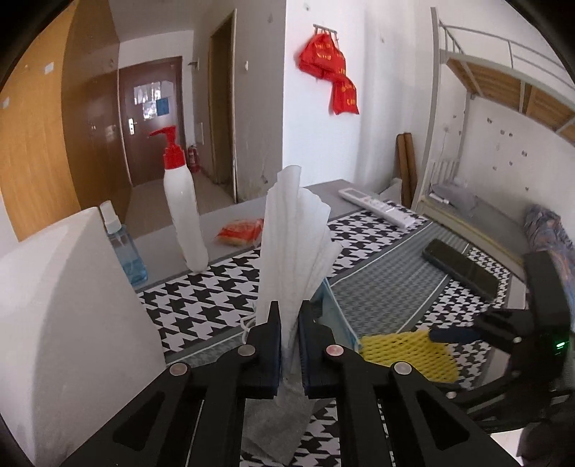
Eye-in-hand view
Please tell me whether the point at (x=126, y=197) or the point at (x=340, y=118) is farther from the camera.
Farther: the point at (x=126, y=197)

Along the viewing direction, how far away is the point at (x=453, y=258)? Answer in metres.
Somewhere near 0.3 m.

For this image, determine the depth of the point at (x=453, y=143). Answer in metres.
Its depth is about 1.5 m.

